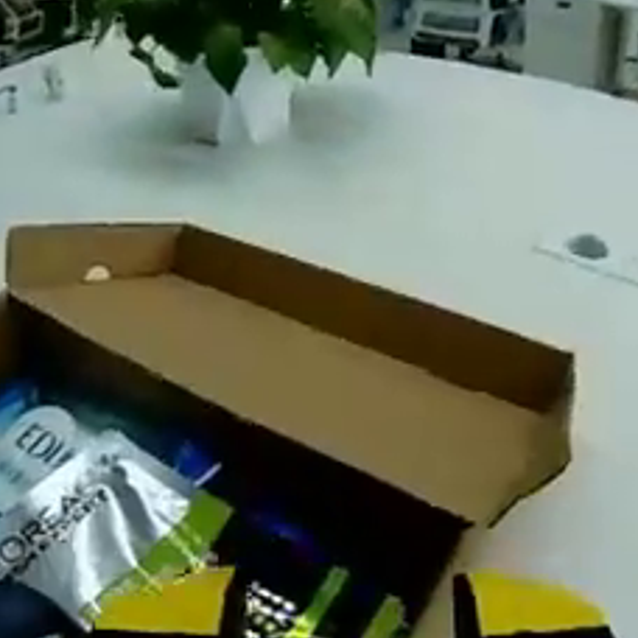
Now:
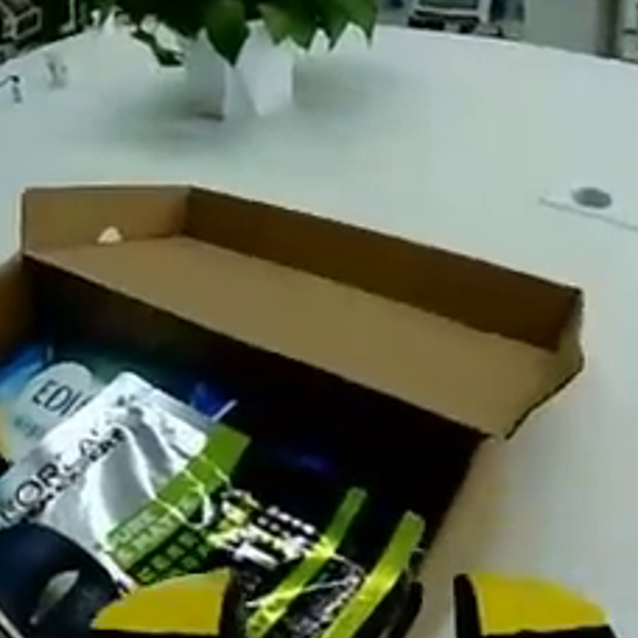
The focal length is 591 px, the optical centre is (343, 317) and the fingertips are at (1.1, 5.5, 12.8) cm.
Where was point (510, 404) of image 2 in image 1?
[495, 488]
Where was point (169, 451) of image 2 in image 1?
[152, 516]
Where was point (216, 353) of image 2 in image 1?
[201, 415]
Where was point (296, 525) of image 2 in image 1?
[277, 602]
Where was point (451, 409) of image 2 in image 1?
[436, 495]
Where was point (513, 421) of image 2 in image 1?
[497, 510]
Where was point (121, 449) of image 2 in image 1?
[104, 510]
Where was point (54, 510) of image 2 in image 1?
[37, 570]
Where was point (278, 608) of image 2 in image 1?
out of view
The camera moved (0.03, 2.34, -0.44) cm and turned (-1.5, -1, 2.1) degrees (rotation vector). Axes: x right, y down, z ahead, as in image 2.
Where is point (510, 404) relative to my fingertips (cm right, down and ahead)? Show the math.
Same point in image 1: (495, 488)
Lens distortion: too large to triangulate
Depth by eye ~ 23.0 cm
Right of the camera ~ 6.7 cm
Down from the camera ~ 3.5 cm
From the fingertips = (right, down, depth) - fingertips = (6.7, 3.5, 23.0) - (1.1, 5.5, 12.8) = (5.6, -2.0, 10.2) cm
Is that point where the fingertips would close? no
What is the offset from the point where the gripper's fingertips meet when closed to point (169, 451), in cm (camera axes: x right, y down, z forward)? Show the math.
Same point in image 1: (152, 516)
Lens distortion: too large to triangulate
Depth by eye ~ 22.9 cm
Right of the camera ~ -7.1 cm
Down from the camera ~ 5.5 cm
From the fingertips = (right, down, depth) - fingertips = (-7.1, 5.5, 22.9) - (1.1, 5.5, 12.8) = (-8.2, 0.0, 10.1) cm
Is that point where the fingertips would close? no
